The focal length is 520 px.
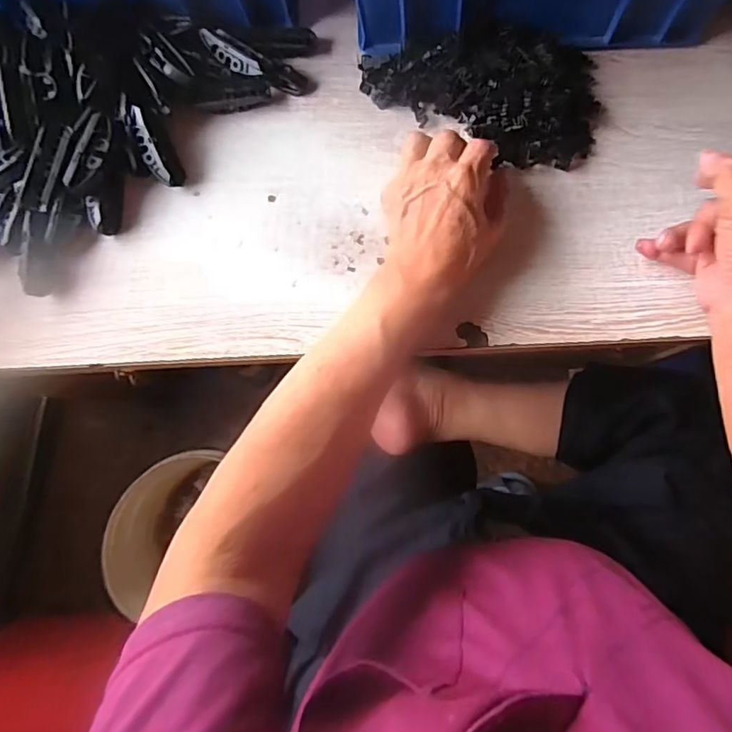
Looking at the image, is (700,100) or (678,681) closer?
(678,681)

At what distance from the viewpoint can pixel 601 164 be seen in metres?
0.419

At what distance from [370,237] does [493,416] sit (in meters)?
0.263

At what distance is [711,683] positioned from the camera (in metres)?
0.283

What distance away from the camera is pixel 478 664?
331 millimetres

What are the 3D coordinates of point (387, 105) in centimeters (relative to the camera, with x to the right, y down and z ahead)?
(2.1, -24.2, 44.4)

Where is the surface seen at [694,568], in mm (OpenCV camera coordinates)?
(302, 179, 472)

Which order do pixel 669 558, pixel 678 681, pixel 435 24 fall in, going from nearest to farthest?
pixel 678 681
pixel 435 24
pixel 669 558

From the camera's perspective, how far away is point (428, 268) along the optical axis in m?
0.373

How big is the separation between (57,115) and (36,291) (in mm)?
144

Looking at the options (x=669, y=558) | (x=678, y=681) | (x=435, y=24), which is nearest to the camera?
(x=678, y=681)

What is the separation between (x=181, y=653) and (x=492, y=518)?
0.313 metres

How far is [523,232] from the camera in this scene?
401 millimetres

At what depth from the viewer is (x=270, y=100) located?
17.95 inches

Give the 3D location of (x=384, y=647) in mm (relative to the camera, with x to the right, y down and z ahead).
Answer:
(18, 178, 380)

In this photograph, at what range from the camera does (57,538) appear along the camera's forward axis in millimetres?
1182

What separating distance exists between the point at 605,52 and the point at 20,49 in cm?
51.7

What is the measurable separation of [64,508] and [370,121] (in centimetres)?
105.6

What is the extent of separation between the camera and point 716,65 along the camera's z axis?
417 millimetres

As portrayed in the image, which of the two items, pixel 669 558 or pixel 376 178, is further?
pixel 669 558

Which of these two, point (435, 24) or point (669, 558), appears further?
point (669, 558)

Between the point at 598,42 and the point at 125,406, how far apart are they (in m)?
1.082

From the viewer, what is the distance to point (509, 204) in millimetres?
401
